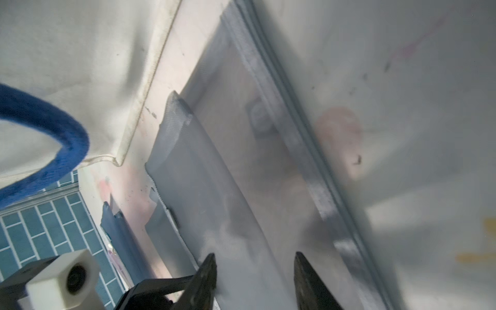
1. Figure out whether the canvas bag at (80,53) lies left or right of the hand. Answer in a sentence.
The lateral correction needed for the canvas bag at (80,53) is to the left.
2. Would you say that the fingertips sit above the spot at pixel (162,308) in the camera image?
Yes.
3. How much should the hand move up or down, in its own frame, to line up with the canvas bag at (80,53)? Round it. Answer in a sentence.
In the wrist camera image, the vertical offset of the canvas bag at (80,53) from the gripper's pointing line is 9 centimetres up.
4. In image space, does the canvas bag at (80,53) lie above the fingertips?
Yes.
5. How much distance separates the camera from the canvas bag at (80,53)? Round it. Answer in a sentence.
From where the picture was taken, the canvas bag at (80,53) is about 11 centimetres away.
